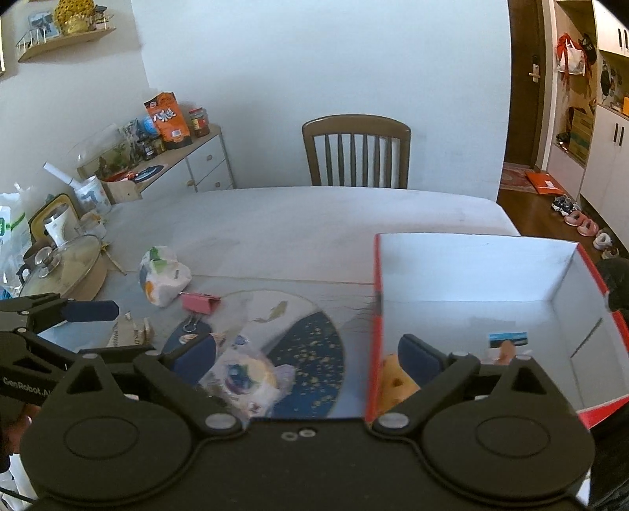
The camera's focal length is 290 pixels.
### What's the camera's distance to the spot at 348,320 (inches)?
~14.6 in

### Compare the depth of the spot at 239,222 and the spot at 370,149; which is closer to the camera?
The spot at 239,222

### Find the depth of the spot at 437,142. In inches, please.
~42.5 in

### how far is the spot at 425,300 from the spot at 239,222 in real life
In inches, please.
~15.7 in

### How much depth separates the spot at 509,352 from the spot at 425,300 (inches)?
~3.8 in

